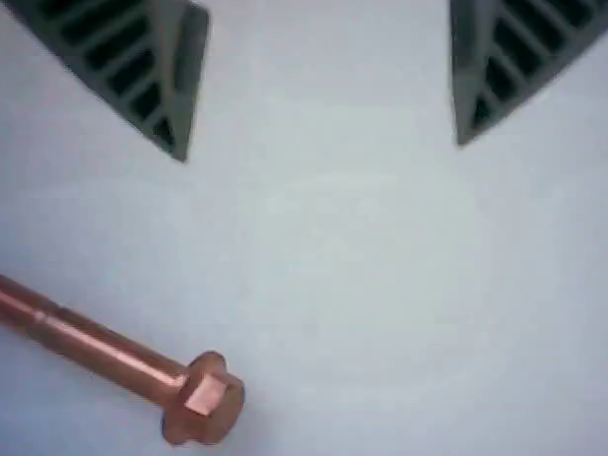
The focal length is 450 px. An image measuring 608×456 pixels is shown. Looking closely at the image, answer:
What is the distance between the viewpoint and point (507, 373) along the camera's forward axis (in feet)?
0.881

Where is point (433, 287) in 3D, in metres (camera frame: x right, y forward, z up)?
(0.069, 0.243, -0.032)

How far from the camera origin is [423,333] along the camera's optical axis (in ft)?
0.836

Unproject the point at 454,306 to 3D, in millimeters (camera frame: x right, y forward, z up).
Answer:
(82, 248, -43)

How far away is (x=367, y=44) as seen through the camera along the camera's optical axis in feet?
0.640

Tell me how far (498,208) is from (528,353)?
0.095 m

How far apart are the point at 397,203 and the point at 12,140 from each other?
18.5 centimetres

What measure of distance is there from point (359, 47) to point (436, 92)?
4.0 cm

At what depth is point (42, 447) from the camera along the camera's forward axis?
28.2cm

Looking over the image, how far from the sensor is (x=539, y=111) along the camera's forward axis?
0.209 meters

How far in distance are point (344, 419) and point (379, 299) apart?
0.287ft

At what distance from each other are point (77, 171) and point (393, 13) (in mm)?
161

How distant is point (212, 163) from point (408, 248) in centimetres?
10.8

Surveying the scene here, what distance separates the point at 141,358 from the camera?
0.753 feet

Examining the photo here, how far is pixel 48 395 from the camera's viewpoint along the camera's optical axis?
265mm

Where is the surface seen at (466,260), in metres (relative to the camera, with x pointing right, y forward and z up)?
(0.085, 0.237, -0.017)

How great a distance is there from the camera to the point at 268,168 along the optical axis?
21.4cm

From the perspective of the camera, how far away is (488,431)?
0.287m
